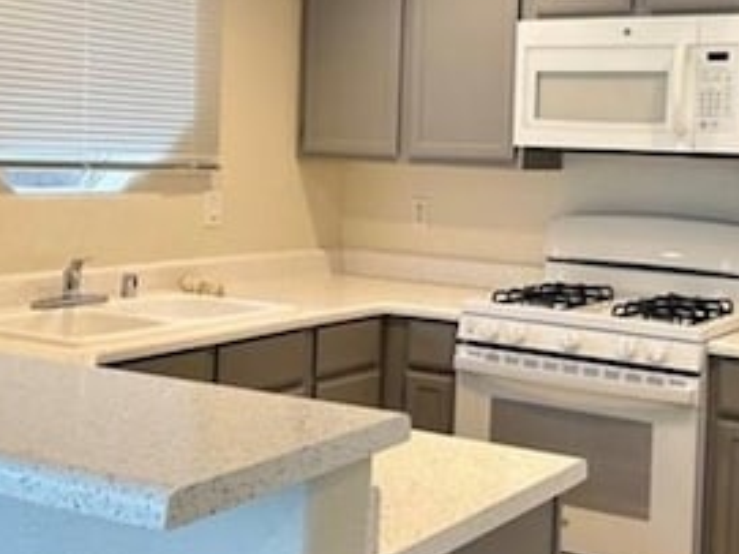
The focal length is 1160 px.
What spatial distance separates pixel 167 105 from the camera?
145 inches

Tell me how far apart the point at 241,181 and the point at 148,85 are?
1.78 ft

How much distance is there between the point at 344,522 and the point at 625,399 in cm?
222

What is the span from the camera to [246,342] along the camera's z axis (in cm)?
316

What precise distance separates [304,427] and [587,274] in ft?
9.35

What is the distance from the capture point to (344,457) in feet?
3.41

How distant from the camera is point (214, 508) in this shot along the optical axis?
0.92 m

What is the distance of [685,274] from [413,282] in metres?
1.05

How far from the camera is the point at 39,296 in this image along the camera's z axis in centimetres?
335

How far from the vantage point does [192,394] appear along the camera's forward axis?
1.21 metres

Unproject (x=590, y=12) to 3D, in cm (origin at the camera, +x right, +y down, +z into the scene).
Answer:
(68, -82, 351)

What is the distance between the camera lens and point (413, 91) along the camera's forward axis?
154 inches

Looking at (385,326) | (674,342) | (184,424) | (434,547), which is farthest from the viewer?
(385,326)

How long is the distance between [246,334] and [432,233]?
4.19 ft

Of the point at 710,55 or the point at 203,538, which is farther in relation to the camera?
the point at 710,55

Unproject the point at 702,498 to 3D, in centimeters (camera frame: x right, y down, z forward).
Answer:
(89, 59, 313)

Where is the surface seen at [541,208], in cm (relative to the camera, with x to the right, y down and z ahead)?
(60, -24, 400)

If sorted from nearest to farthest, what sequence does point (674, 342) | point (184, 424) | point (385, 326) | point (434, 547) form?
point (184, 424)
point (434, 547)
point (674, 342)
point (385, 326)

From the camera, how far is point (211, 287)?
12.3ft

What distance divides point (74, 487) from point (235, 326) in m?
2.21

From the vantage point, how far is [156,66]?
143 inches

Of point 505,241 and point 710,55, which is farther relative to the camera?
point 505,241

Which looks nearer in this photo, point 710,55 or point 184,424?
point 184,424
